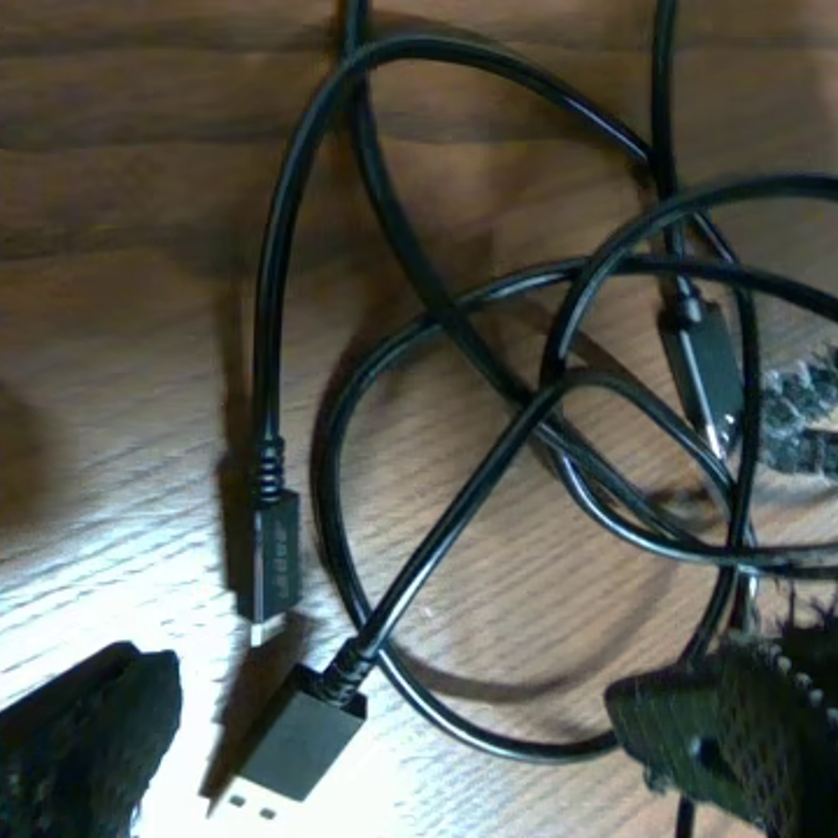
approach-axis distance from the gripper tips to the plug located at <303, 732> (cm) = 2.6
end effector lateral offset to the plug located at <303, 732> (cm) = left 2.7
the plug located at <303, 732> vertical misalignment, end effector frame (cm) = down 3.7
